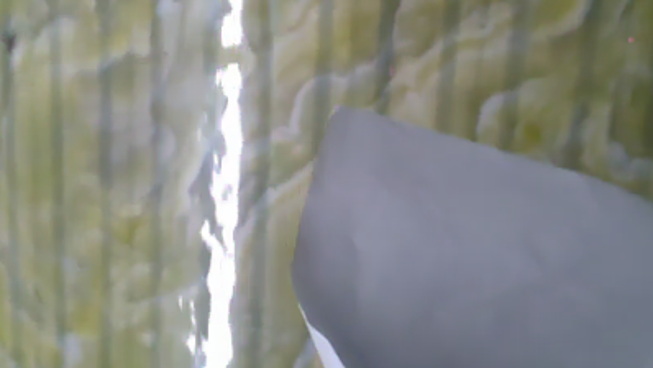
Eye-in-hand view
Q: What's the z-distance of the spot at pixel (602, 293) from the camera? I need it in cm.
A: Somewhere near 37.6 cm.
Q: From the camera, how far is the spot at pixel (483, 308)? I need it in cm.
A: The spot at pixel (483, 308) sits about 38.9 cm away.
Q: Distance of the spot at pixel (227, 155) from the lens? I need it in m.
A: Estimated at 0.503 m.
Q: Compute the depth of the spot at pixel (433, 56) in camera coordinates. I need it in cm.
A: The depth is 44.3 cm.
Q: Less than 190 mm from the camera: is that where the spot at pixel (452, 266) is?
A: nope
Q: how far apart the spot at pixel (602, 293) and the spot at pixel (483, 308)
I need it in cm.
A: Around 6.2 cm, point to point.
